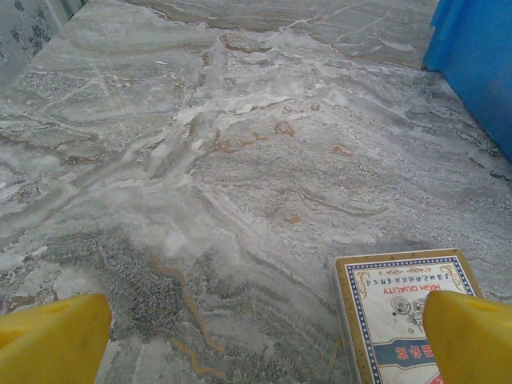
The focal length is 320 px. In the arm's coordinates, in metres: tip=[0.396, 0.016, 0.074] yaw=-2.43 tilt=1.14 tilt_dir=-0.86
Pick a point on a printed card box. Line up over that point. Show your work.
Printed card box: pixel (401, 308)
Going straight down, the gripper lands at: (264, 354)
Gap right in the image ≈ 0.056 m
Gap up in the image ≈ 0.013 m
Image right, in the arm's axes = (cos(yaw), sin(yaw)) = (cos(-2.43), sin(-2.43)) = (-0.757, -0.653)
Image up, in the arm's axes = (-sin(yaw), cos(yaw)) = (0.653, -0.757)
Move = gap right × image right + gap up × image up = 0.056 × (-0.757, -0.653) + 0.013 × (0.653, -0.757) = (-0.034, -0.046) m
Target = tip + move = (0.396, 0.016) + (-0.034, -0.046) = (0.362, -0.030) m
Length of the move = √((-0.034)² + (-0.046)²) = 0.057 m
Lined up before the move (within 0.02 m)? 0.057 ≥ 0.02, so no
